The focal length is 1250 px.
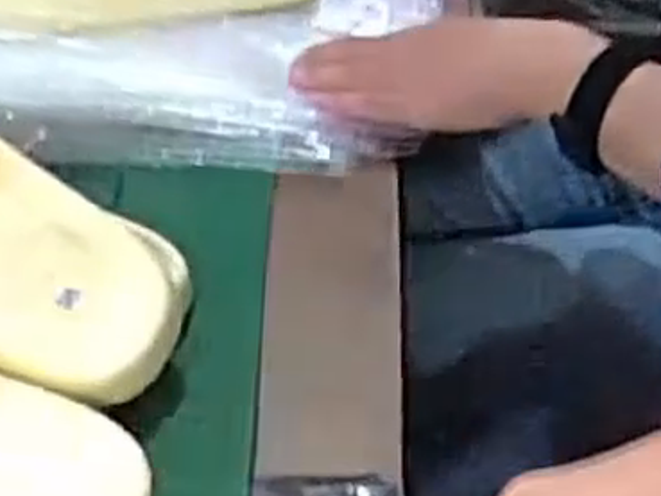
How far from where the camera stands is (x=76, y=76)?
2.297ft

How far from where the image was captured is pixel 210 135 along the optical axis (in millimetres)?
706

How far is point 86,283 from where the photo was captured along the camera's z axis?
0.55 metres

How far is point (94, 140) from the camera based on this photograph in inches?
27.69

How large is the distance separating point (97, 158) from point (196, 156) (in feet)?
0.18

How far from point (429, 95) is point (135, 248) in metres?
0.20

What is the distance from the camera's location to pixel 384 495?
501 millimetres

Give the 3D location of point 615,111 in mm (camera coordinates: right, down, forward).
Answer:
(143, -68, 617)

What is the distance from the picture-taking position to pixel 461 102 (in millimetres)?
685

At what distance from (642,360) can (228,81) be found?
0.952ft

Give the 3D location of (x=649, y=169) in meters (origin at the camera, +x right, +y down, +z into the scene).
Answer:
(0.160, -0.040, 0.617)

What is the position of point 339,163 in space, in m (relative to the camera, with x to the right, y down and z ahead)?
(0.006, -0.047, 0.700)

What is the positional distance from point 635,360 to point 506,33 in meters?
0.20

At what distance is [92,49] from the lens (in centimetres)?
70.5

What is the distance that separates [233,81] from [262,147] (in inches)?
2.19

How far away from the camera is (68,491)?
479mm

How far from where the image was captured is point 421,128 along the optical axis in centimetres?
69.0
